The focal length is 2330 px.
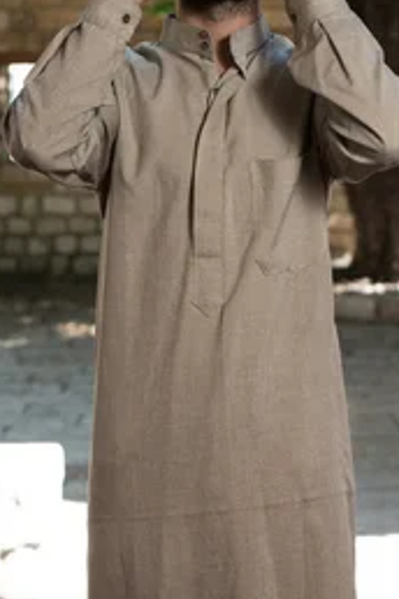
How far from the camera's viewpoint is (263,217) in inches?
142

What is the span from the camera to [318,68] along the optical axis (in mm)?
3471

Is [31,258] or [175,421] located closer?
[175,421]

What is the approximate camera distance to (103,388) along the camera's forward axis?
11.9 feet

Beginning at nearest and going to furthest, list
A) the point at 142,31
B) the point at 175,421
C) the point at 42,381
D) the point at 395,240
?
the point at 175,421 → the point at 42,381 → the point at 395,240 → the point at 142,31

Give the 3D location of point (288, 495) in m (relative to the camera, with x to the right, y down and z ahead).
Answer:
(0.14, 0.30, 3.56)

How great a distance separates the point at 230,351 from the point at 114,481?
272mm

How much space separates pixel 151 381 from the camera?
140 inches

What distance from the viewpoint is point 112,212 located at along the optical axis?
3.65 metres

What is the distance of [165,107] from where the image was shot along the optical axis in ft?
12.0

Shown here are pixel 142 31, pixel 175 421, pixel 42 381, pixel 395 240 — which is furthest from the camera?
pixel 142 31

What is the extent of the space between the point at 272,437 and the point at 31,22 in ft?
66.9

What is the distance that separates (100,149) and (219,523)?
2.01 ft

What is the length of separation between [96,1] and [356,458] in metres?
7.49

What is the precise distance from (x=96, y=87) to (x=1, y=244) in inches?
798

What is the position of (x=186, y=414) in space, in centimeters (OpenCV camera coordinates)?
(-2, 18, 355)

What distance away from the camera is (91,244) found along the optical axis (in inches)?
939

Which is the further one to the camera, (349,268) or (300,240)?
(349,268)

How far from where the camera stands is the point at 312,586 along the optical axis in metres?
3.56

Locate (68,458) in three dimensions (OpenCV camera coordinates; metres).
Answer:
(-0.64, 0.77, 11.30)

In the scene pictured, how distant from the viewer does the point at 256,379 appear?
3.56 meters

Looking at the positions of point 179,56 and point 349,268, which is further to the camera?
point 349,268

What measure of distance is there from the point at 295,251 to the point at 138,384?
319 mm
